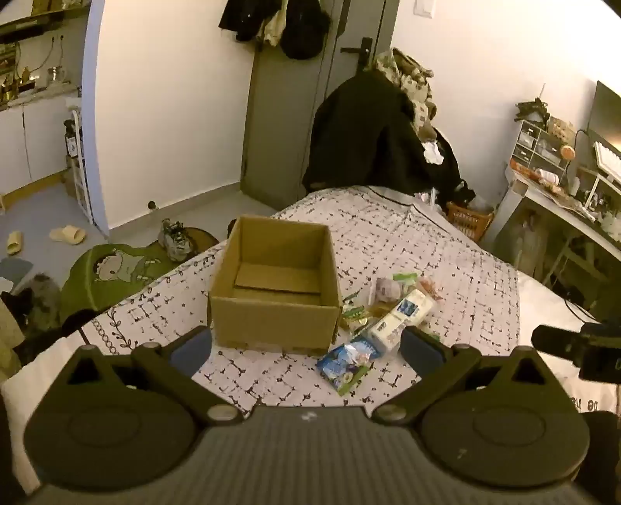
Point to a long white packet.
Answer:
(400, 315)

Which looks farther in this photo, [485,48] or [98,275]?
[98,275]

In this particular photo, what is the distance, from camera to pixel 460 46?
2.618 ft

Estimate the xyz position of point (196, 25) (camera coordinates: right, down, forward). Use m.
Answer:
(-0.524, -1.107, 0.951)

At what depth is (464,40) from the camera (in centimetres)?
77.4

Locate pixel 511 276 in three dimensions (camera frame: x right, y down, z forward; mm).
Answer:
(512, 42, 595)

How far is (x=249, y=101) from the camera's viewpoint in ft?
4.890

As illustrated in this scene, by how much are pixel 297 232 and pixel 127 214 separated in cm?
114.2

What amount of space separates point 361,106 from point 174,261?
0.941m

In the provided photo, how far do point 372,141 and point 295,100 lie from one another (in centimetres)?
84.1

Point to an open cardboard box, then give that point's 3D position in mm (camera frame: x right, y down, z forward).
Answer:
[274,288], at (-55, 47, 471)

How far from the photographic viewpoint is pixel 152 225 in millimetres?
1327

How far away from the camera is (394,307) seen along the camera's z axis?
43.2 centimetres

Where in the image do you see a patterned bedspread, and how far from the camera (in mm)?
(446,280), 556 mm

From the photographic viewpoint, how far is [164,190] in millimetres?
1335

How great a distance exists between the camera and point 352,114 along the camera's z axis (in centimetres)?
73.1

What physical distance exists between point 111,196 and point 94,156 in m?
0.216

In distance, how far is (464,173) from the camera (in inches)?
40.29

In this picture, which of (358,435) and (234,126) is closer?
(358,435)

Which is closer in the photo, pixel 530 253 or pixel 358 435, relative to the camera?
pixel 358 435

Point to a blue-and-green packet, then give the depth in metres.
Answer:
(344, 363), 0.338 metres
